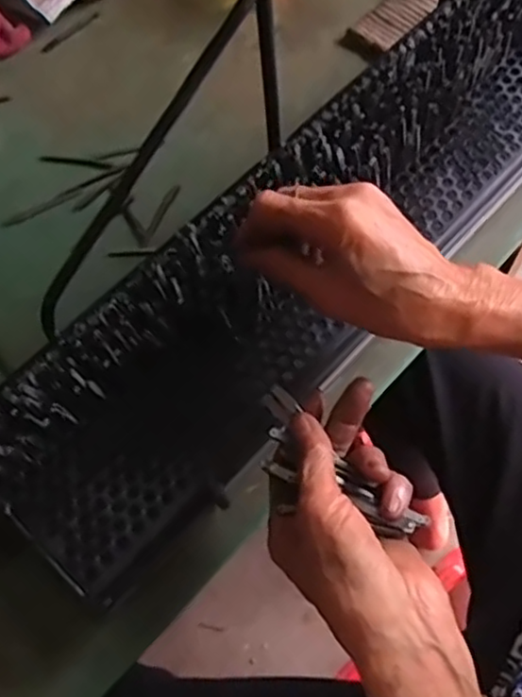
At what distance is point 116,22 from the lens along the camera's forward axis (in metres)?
0.66

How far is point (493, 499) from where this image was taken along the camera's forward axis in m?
0.54

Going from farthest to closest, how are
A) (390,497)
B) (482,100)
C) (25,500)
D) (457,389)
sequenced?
(457,389)
(482,100)
(25,500)
(390,497)

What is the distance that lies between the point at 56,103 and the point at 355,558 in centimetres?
51.6

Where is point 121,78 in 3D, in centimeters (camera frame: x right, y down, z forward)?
(-13.2, -25.6, 63.7)

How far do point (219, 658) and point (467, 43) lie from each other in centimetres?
84.0

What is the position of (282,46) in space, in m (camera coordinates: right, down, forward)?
(0.021, -0.296, 0.652)

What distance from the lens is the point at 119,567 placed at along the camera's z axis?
385 mm

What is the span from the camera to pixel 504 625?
495mm

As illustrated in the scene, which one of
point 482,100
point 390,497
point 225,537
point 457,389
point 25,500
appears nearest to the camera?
point 390,497

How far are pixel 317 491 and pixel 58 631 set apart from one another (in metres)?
0.21

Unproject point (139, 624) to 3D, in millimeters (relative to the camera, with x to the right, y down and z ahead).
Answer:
(-76, 173, 421)

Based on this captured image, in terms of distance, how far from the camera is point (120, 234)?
1.825 ft

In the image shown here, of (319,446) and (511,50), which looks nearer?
(319,446)

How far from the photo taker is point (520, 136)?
1.639ft

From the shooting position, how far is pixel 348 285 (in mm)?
344

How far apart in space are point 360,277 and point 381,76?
9.50 inches

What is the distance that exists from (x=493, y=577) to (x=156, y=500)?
0.935 ft

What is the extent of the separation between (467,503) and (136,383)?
30.3 centimetres

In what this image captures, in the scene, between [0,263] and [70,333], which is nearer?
[70,333]

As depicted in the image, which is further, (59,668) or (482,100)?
(482,100)

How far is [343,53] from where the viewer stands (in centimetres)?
63.0

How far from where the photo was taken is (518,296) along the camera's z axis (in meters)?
0.35
